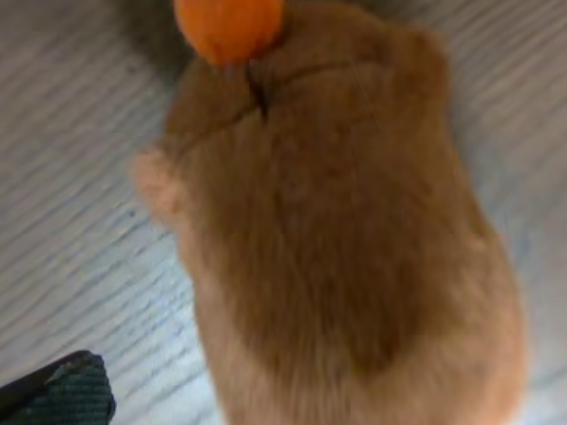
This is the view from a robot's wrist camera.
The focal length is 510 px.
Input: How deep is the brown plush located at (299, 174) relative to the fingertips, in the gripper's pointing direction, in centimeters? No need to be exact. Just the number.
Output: 1
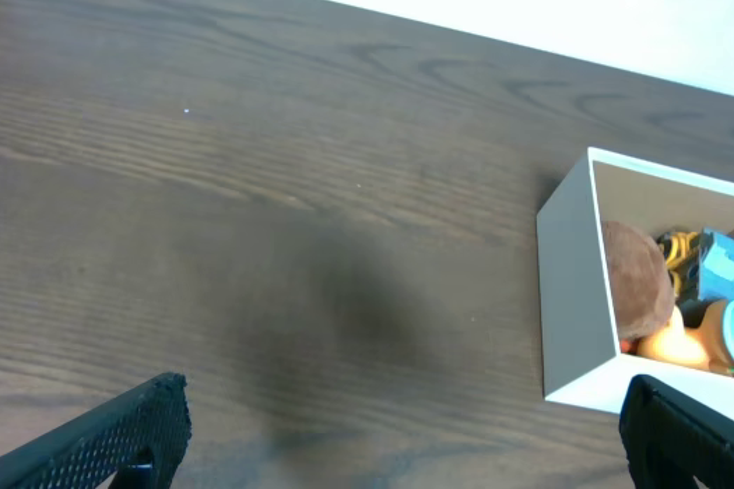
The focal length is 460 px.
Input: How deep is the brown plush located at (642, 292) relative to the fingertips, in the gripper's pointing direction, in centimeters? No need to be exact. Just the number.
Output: 22
